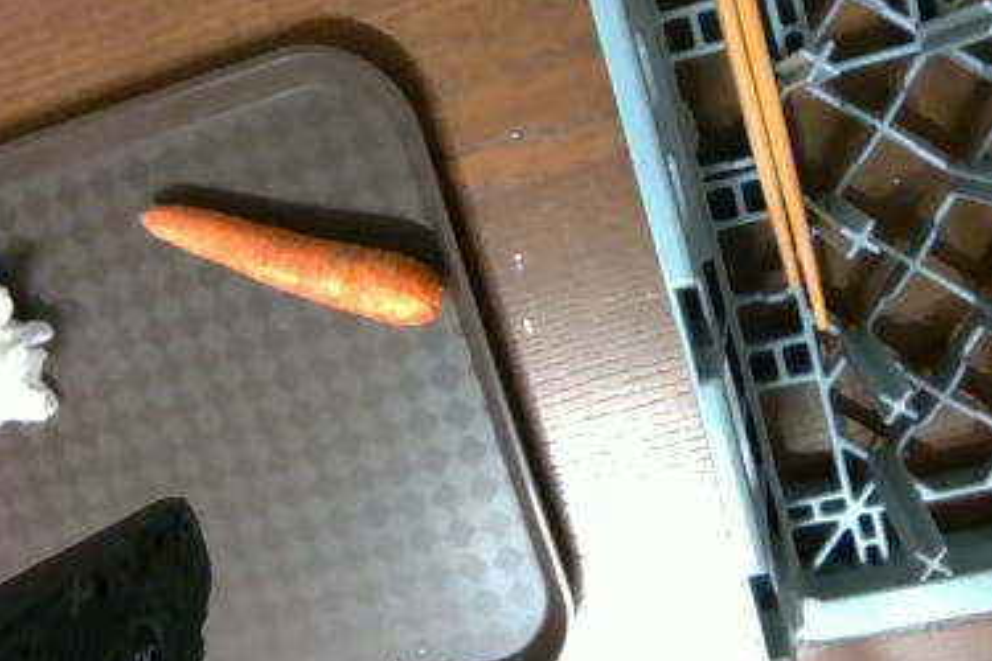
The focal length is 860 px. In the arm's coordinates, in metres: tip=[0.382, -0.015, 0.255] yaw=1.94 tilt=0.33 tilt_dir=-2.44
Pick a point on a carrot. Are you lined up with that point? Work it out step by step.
Carrot: pixel (361, 281)
Where the gripper would land: (666, 307)
Offset right in the image ≈ -0.127 m
Offset up in the image ≈ -0.008 m (measured in the arm's xy plane; from this camera angle, the point appears above the landing spot)
Image right, in the arm's axes = (cos(yaw), sin(yaw)) = (cos(1.94), sin(1.94)) = (-0.361, 0.933)
Image up, in the arm's axes = (-sin(yaw), cos(yaw)) = (-0.933, -0.361)
Move = offset right · image right + offset up · image up = -0.127 · (-0.361, 0.933) + (-0.008) · (-0.933, -0.361) = (0.053, -0.116) m
Goal = tip + move = (0.382, -0.015) + (0.053, -0.116) = (0.435, -0.131) m
Distance to move = √(0.053² + (-0.116)²) = 0.128 m
Lined up (within 0.02 m)? 0.128 ≥ 0.02, so no
